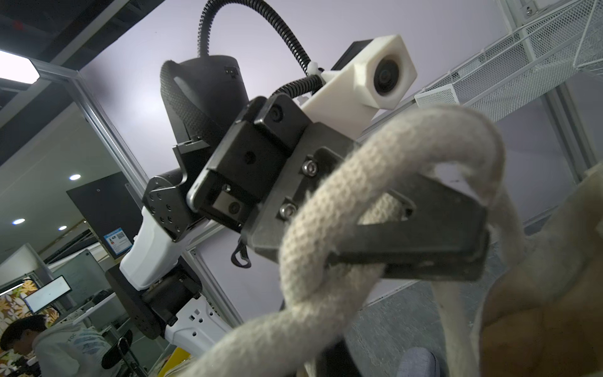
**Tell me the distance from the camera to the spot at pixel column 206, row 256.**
0.654 metres

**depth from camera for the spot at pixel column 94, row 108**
0.572 metres

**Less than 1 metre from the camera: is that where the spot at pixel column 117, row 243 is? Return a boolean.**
true

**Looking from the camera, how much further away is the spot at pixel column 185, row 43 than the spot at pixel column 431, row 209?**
0.488 metres

